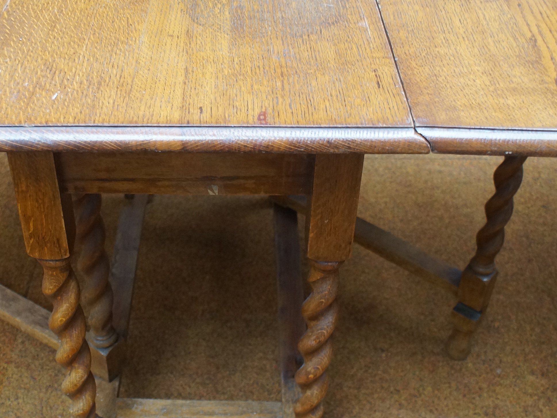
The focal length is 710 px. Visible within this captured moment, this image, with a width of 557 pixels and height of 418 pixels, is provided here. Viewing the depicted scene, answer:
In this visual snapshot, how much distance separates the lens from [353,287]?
6.02 ft

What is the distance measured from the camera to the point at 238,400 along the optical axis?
1.50m

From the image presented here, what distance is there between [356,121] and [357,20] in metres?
0.24

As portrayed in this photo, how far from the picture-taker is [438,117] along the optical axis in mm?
789

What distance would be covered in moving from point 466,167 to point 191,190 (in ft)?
4.88

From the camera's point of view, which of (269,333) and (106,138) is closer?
(106,138)

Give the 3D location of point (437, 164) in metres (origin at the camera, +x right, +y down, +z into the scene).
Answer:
(0.50, -0.14, 2.27)

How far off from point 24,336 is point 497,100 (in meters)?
1.25

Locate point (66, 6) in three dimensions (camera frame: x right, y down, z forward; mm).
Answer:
(-297, -284, 960)

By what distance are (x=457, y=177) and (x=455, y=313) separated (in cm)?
71

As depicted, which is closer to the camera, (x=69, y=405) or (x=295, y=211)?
(x=69, y=405)

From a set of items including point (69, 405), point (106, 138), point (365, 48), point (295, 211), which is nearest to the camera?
point (106, 138)

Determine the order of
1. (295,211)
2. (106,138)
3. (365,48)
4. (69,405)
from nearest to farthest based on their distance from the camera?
(106,138), (365,48), (69,405), (295,211)

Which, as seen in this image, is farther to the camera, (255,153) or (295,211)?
(295,211)

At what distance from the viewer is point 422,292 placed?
6.02 feet

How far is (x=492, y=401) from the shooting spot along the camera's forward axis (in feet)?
5.22

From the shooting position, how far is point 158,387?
1543 mm

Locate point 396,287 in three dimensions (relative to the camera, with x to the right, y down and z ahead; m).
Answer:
(0.30, 0.20, 1.84)

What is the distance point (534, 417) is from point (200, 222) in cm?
95

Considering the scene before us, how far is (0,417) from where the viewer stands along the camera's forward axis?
4.77 ft

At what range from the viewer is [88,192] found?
36.9 inches

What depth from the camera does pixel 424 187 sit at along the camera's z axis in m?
2.17

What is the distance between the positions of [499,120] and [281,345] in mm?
764
